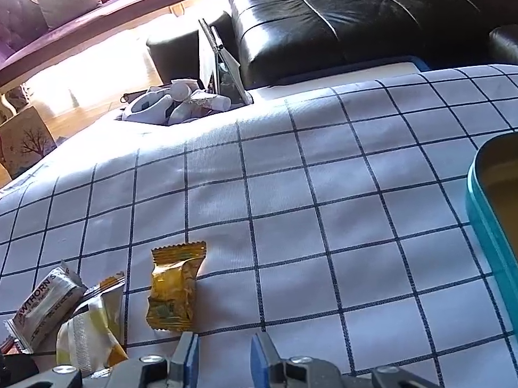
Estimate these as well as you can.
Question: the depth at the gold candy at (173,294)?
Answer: approximately 8.3 inches

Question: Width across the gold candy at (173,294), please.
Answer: approximately 1.0 inches

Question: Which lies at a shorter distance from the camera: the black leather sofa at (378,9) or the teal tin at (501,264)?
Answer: the teal tin

